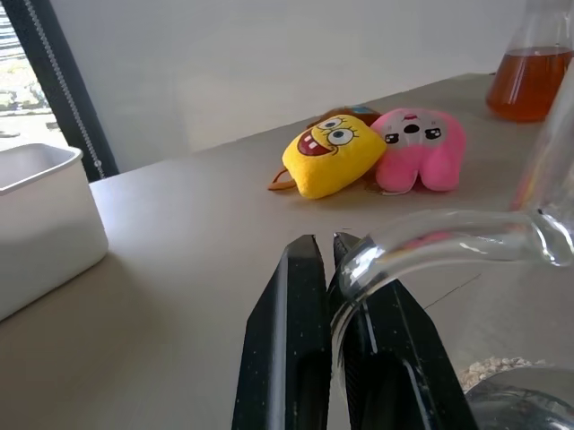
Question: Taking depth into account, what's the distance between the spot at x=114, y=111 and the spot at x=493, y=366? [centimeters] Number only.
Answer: 60.5

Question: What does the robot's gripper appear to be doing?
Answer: It seems to be gripping or handling a curved, transparent piece of glassware.

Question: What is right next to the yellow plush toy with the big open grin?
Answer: A pink plush toy

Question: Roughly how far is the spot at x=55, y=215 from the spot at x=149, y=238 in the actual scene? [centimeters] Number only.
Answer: 8.9

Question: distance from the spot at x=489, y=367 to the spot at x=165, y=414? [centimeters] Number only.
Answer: 15.7

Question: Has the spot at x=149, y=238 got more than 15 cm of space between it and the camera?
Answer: yes

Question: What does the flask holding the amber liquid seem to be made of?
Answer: It seems to be made of clear glass or a similar transparent material.

